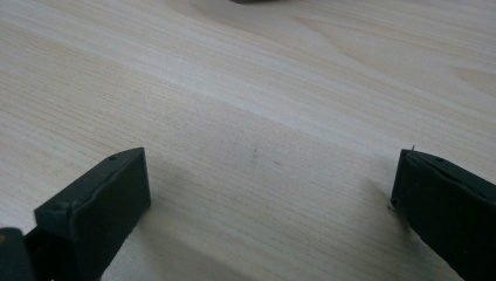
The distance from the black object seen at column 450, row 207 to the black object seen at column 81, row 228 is 10 centimeters.
